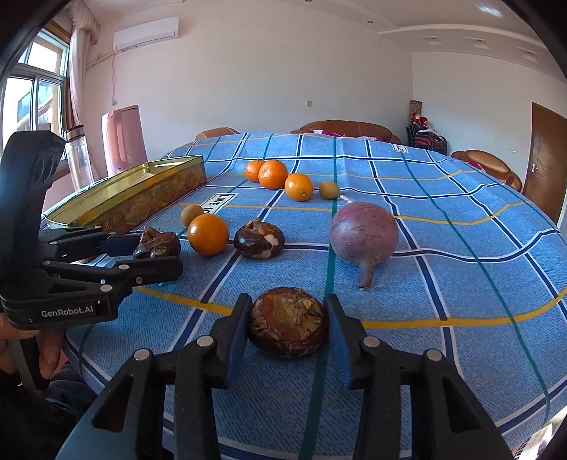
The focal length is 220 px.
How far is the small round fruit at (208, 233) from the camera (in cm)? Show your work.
Physical size ≈ 3.5 cm
Endpoints: (208, 213), (208, 256)
Size in the image = 256 - 213 = 43 px
Depth = focal length × physical size / size in the image = 220 × 3.5 / 43 = 17.9 cm
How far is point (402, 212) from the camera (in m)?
0.239
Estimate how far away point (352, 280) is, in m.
0.150
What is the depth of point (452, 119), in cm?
259.0
